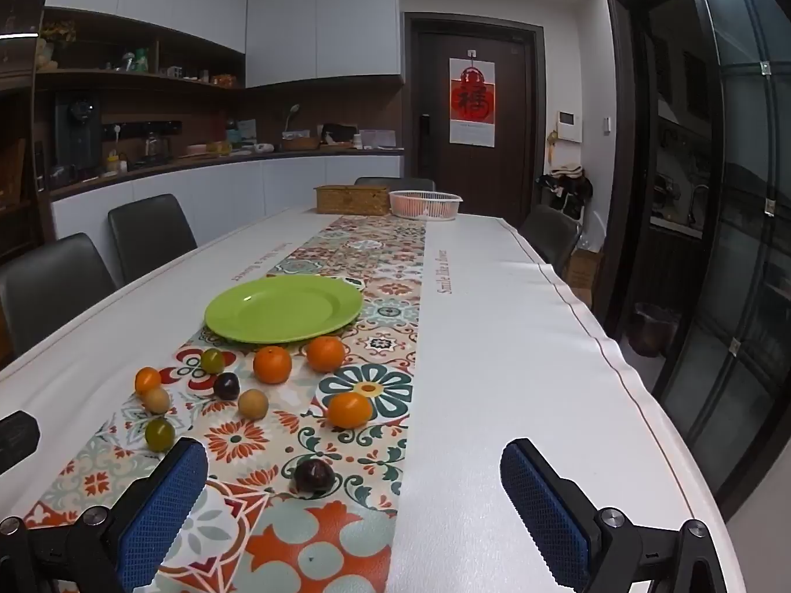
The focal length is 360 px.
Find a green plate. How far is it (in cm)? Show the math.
Location: (283, 307)
Endpoints: (205, 317), (361, 300)
Span in pixels = √((361 - 205)² + (317 - 300)²) = 157 px
Physical span ≈ 21.9 cm
Depth = focal length × physical span / span in pixels = 360 × 21.9 / 157 = 50.2 cm
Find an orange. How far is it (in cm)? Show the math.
Location: (273, 362)
Endpoints: (253, 365), (291, 365)
Span in pixels = 291 - 253 = 38 px
Physical span ≈ 3.9 cm
Depth = focal length × physical span / span in pixels = 360 × 3.9 / 38 = 36.9 cm
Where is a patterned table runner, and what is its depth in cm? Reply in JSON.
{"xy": [267, 592], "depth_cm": 17.0}
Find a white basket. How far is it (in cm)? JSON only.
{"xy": [414, 205], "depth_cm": 116.3}
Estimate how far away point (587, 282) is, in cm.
192.3
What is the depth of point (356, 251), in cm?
79.4
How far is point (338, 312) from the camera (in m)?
0.480
